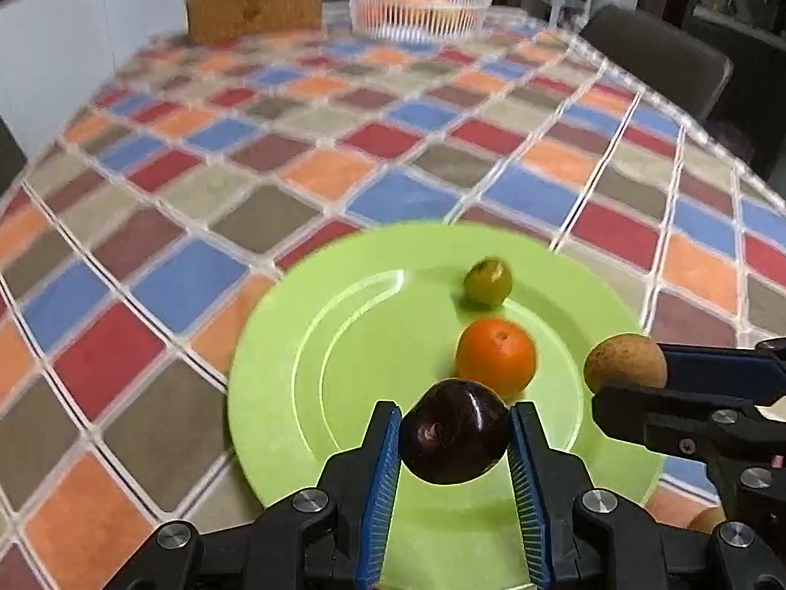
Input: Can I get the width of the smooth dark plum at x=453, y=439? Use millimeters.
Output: I'd say 28 millimeters.
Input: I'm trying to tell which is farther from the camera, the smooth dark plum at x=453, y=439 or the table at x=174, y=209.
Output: The table is the farther one.
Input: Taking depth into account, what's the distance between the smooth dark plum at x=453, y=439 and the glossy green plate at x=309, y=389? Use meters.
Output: Looks like 0.132 meters.
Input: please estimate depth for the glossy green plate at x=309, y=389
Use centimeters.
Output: 21.5 centimeters.
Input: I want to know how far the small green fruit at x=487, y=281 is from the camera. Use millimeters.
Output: The camera is 256 millimeters from the small green fruit at x=487, y=281.
